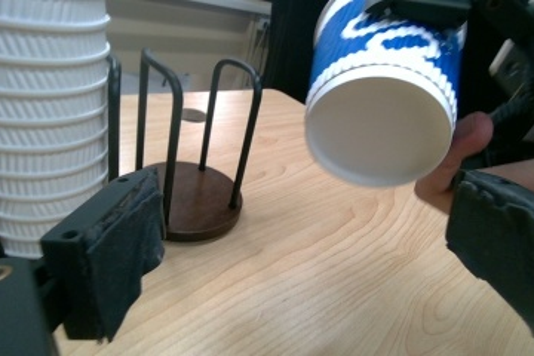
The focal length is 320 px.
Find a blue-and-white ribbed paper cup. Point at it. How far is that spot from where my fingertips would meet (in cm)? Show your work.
Where the fingertips would meet: pixel (300, 199), depth: about 11.4 cm
Blue-and-white ribbed paper cup: pixel (380, 101), depth: about 11.5 cm
Forward = object depth - fingertip depth = 11.5 - 11.4 = 0.1 cm
Right of the fingertips: about 2.9 cm
Down from the fingertips: about -3.5 cm
Distance = sqrt(forward^2 + right^2 + down^2) = sqrt(0.1^2 + 2.9^2 + (-3.5)^2) = 4.5 cm
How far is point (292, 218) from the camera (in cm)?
32.3
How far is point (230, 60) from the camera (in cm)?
27.4
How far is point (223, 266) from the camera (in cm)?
25.1
